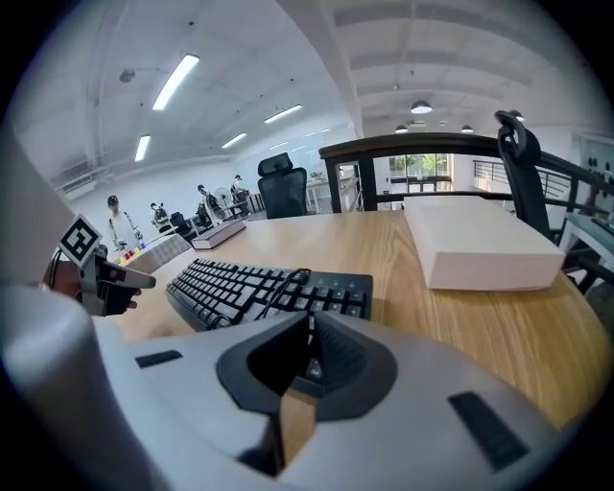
Q1. What's the z-distance of the spot at pixel (339, 155) from the camera?
(1) 0.3 metres (2) 0.5 metres
A1. 2

Q2. Can you measure the black keyboard at pixel (258, 287) to the spot at pixel (403, 136)?
(1) 0.2 metres (2) 0.3 metres (3) 0.4 metres (4) 0.6 metres
A2. 4

Q3. does the spot at pixel (226, 136) sit closer to the lens than the black keyboard at pixel (258, 287) does
(1) No (2) Yes
A3. 1

